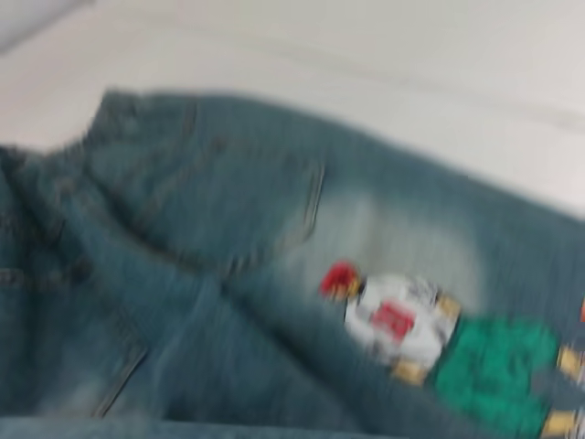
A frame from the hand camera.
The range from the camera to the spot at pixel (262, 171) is 15.8 inches.
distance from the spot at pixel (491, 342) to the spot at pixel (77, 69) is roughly 22.2 inches
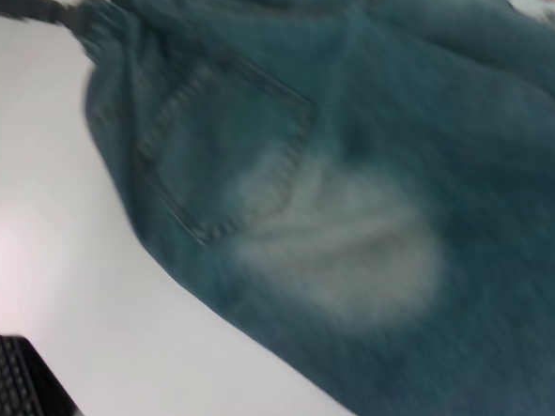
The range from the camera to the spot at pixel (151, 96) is 18.5 inches.
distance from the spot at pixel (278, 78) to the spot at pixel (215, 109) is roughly 2.3 inches
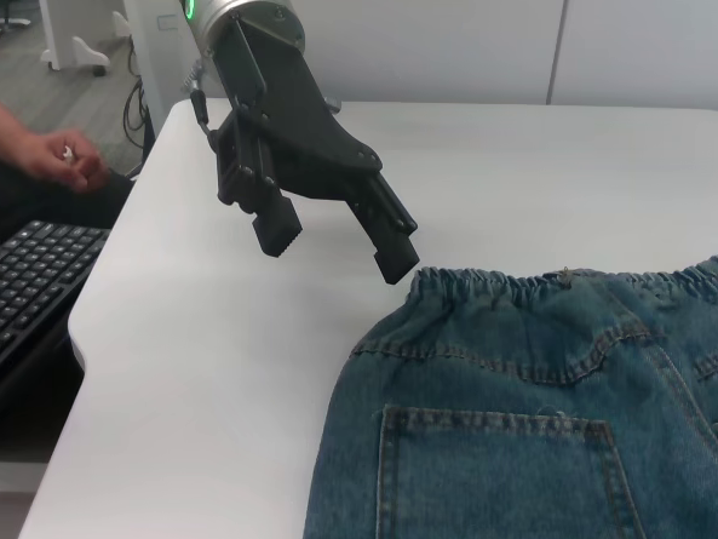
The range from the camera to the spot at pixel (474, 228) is 21.7 inches.
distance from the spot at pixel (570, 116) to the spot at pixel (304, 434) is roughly 19.8 inches
